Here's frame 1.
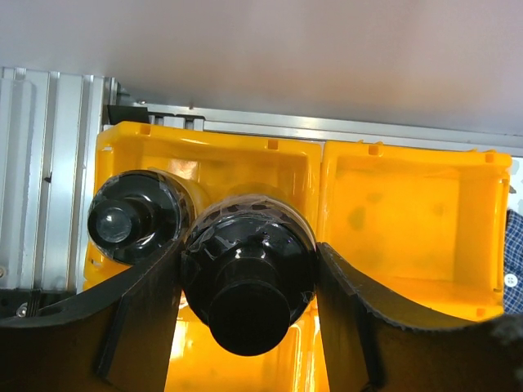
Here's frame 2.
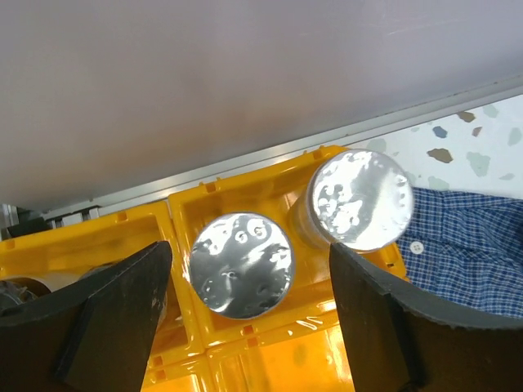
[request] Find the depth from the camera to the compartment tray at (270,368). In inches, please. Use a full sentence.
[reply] The range from the camera to the compartment tray at (270,368) is 11.8 inches.
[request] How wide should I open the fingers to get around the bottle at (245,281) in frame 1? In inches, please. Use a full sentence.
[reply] The span of the bottle at (245,281) in frame 1 from edge to edge is 2.1 inches.
